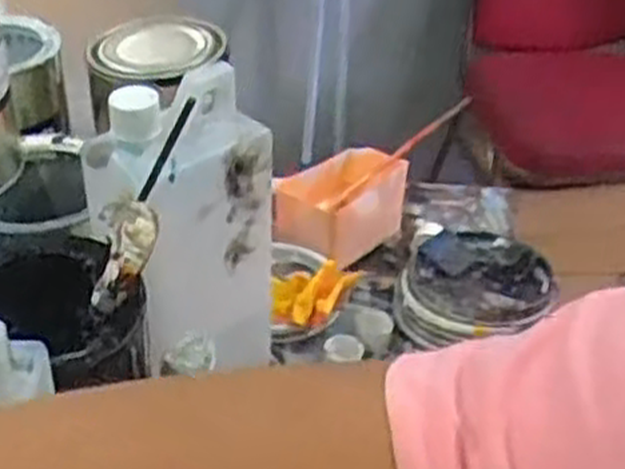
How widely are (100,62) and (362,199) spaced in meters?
0.24

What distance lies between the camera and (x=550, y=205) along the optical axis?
1800 mm

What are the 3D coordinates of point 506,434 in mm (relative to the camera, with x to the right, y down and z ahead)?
(53, 55, 265)

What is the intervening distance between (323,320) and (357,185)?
16.5 centimetres

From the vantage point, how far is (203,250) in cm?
54.0

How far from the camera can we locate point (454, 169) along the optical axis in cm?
176.1

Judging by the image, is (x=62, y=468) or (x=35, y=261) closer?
(x=62, y=468)

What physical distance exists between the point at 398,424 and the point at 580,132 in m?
1.41

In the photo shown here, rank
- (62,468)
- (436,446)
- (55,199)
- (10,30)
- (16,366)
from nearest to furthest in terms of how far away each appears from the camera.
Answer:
(62,468), (436,446), (16,366), (55,199), (10,30)

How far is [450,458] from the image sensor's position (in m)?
0.27

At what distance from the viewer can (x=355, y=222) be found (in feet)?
2.58

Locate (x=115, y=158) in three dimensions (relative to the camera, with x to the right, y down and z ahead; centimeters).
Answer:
(-10.3, -4.0, 49.2)

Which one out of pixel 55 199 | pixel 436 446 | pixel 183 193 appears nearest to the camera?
pixel 436 446

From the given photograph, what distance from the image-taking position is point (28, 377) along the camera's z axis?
0.39 meters

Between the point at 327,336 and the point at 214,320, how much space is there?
0.410 ft

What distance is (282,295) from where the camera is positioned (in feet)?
2.21

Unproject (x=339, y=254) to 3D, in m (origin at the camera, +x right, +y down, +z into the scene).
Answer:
(0.023, 0.017, 0.795)

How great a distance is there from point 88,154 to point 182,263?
0.263 ft

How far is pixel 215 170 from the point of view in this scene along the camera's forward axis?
514 millimetres

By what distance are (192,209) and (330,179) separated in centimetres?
29.6

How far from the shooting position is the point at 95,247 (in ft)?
1.68

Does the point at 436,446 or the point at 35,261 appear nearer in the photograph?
the point at 436,446
